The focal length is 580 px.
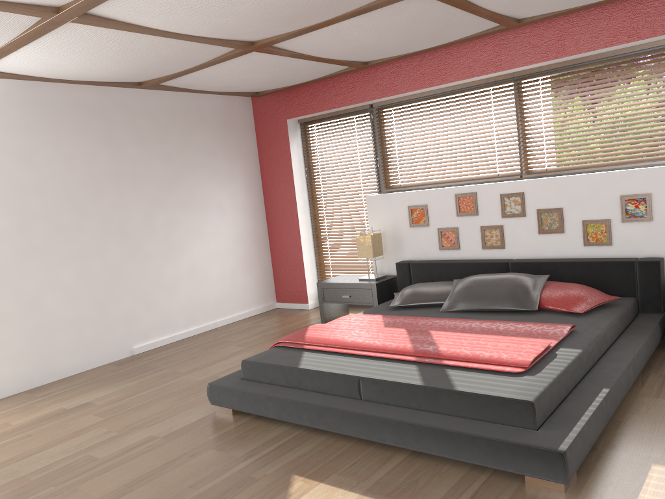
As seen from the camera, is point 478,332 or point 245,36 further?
point 245,36

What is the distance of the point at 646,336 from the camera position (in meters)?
3.55

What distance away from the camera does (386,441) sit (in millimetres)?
2787

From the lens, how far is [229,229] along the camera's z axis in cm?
622

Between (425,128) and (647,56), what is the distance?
1923mm

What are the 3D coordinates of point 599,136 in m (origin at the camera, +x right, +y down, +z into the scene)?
(2.09, -0.89, 4.51)

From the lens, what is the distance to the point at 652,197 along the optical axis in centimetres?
410

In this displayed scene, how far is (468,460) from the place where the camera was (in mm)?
2520

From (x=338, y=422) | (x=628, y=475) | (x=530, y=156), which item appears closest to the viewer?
(x=628, y=475)

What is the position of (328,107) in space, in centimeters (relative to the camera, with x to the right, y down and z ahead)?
(-4, -144, 586)

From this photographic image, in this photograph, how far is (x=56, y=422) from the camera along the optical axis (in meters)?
3.76

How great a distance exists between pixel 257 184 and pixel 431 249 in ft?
7.57

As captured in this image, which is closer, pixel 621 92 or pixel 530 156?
pixel 621 92

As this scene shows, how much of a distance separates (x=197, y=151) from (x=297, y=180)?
1116 mm

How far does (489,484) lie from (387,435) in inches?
21.1

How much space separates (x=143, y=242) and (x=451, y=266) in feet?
9.30

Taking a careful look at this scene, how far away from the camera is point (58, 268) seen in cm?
477

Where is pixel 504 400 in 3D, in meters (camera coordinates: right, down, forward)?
(0.76, 0.67, 2.54)

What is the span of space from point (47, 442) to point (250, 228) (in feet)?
11.2

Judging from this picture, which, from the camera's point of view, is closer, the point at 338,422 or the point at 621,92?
the point at 338,422

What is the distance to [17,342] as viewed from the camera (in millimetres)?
4508

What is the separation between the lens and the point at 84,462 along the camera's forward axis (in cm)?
309

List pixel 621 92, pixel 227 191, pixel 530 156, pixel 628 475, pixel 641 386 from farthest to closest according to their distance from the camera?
pixel 227 191 > pixel 530 156 > pixel 621 92 > pixel 641 386 > pixel 628 475
